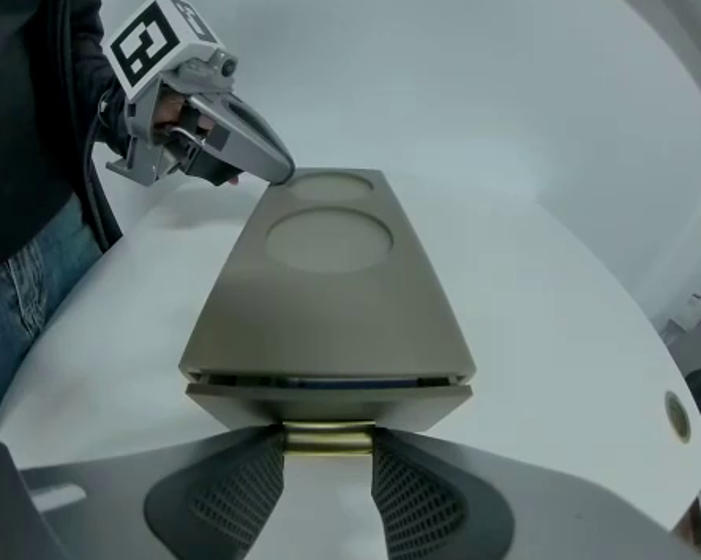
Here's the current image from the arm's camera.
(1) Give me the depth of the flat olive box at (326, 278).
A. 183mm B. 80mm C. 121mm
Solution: C. 121mm
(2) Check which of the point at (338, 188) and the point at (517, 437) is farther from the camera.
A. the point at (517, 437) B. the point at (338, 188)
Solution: B. the point at (338, 188)
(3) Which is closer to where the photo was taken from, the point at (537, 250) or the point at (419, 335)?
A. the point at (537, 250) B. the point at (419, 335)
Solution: B. the point at (419, 335)
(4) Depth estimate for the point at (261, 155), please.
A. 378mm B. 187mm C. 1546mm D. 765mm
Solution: B. 187mm
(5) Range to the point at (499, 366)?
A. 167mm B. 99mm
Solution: A. 167mm
